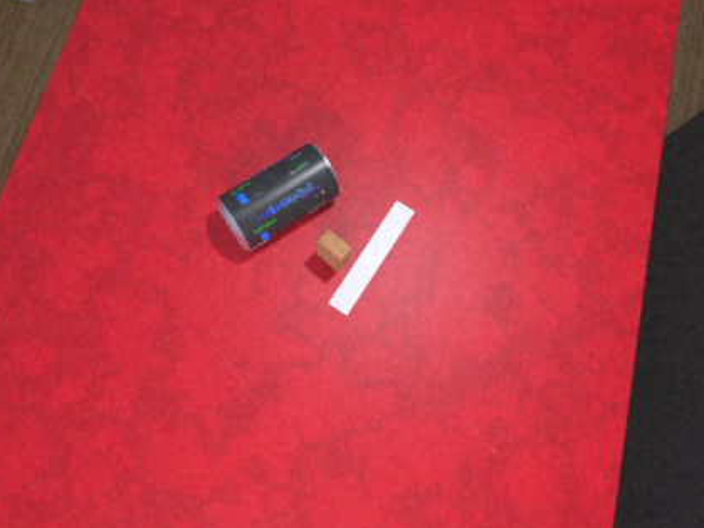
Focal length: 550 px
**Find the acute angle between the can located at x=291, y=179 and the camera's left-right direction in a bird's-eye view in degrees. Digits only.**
34

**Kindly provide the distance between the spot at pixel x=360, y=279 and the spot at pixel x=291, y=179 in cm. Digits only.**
13.3

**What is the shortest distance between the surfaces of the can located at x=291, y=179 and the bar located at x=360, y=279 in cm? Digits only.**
5.8

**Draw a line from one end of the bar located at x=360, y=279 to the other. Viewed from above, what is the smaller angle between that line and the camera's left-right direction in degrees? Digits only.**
57

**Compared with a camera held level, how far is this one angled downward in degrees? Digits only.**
76

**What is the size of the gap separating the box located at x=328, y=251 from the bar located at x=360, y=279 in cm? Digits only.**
0.8

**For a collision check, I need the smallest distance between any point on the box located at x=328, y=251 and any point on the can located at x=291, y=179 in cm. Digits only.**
3.1

